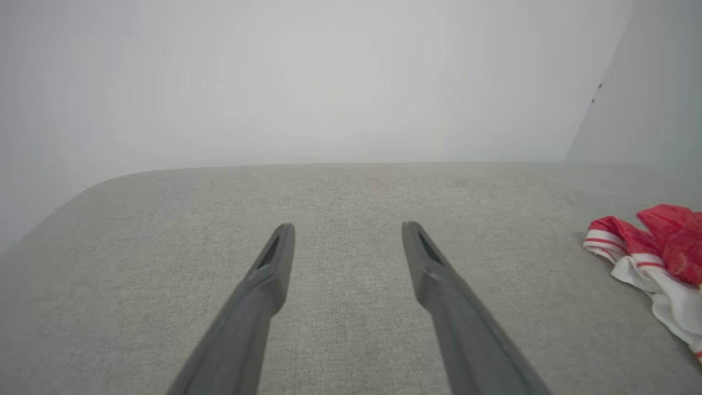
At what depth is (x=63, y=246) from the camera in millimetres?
278

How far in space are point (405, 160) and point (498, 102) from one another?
24.5 centimetres

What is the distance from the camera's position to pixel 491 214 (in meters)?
0.315

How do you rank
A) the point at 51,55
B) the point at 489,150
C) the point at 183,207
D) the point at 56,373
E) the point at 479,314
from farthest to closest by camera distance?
the point at 489,150 > the point at 51,55 > the point at 183,207 > the point at 56,373 > the point at 479,314

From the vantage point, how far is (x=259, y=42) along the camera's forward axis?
475 millimetres

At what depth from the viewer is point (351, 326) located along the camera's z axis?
0.646 feet

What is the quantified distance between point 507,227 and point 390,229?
12.9 centimetres

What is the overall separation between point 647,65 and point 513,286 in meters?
0.804

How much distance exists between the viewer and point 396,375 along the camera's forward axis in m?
0.172

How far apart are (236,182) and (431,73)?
43.4 cm

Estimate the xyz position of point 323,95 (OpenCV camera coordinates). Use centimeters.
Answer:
(-5.1, -18.6, 54.2)

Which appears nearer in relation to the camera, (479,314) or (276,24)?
(479,314)

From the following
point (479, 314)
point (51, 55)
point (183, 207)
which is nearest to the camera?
point (479, 314)

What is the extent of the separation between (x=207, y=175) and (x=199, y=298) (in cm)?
23.8

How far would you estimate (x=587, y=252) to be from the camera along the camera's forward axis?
0.264 meters

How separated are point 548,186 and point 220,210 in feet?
1.456

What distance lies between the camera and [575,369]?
0.579 ft

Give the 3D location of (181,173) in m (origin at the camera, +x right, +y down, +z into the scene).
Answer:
(-0.260, -0.024, 0.417)

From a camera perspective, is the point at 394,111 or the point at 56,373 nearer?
the point at 56,373

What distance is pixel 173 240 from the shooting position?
0.276 meters

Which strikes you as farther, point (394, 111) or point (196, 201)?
point (394, 111)

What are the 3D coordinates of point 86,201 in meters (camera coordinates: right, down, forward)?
(-0.364, 0.017, 0.360)

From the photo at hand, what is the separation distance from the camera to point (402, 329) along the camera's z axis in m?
0.196
